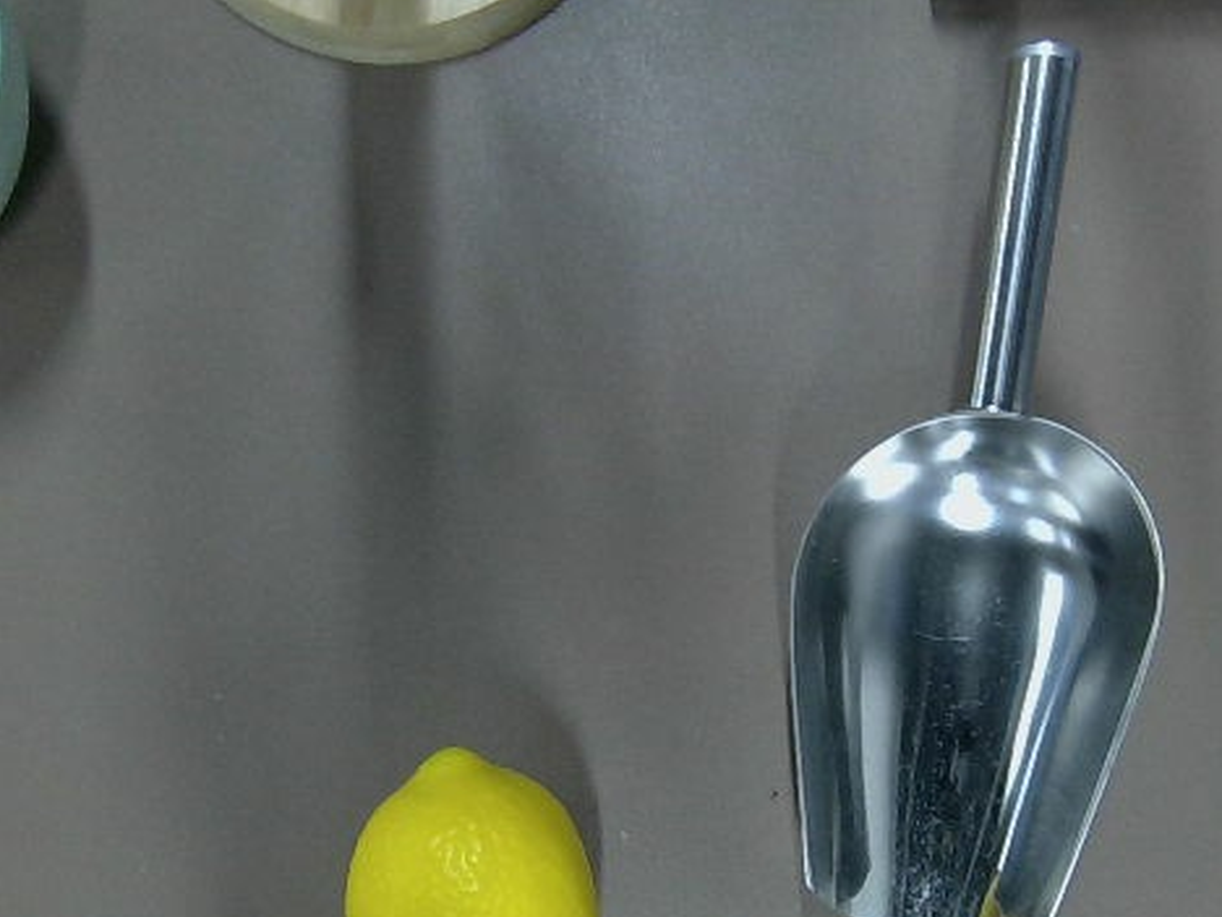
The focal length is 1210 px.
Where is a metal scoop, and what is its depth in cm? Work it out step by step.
Pixel: (975, 570)
Opposite edges: (869, 451), (1156, 547)
Apparent size = √((1156 - 869)² + (547 - 451)²) = 303 px
Actual size ≈ 7.9 cm
Depth = focal length × actual size / apparent size = 1210 × 7.9 / 303 = 31.5 cm
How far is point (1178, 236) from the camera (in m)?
0.36
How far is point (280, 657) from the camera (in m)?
0.35
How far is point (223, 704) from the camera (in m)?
0.35
